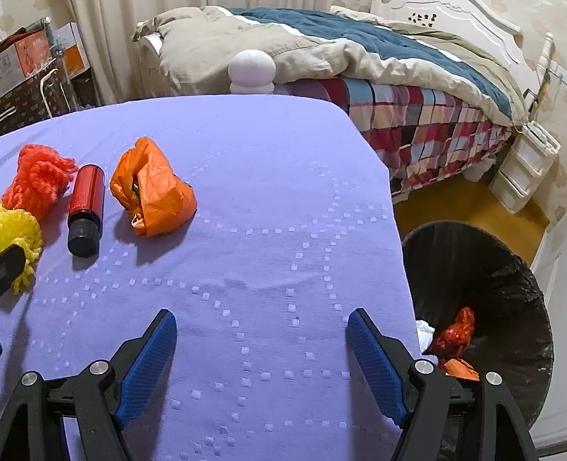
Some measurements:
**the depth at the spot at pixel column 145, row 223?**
around 12.2 centimeters

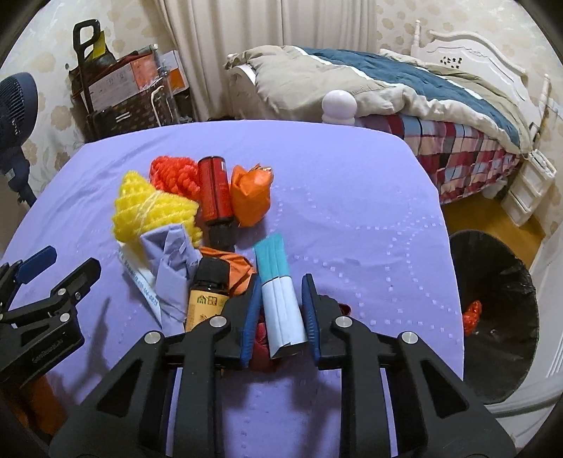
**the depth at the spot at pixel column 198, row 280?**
around 11.5 centimeters

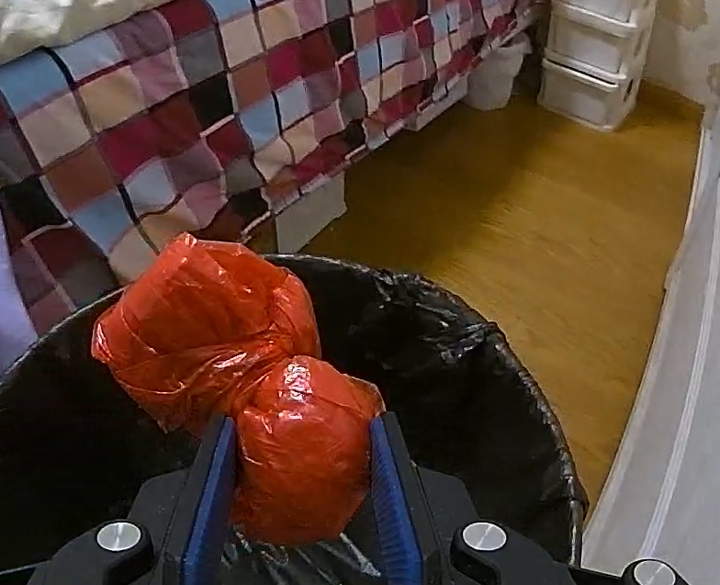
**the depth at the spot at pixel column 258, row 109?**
around 70.2 centimeters

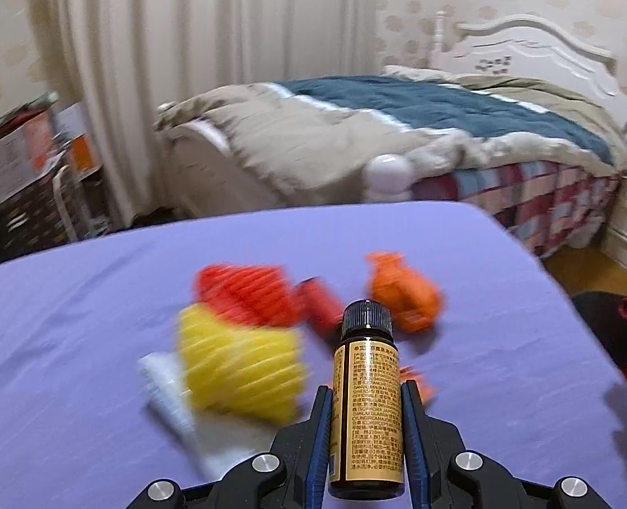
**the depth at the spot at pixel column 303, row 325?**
around 24.2 centimeters

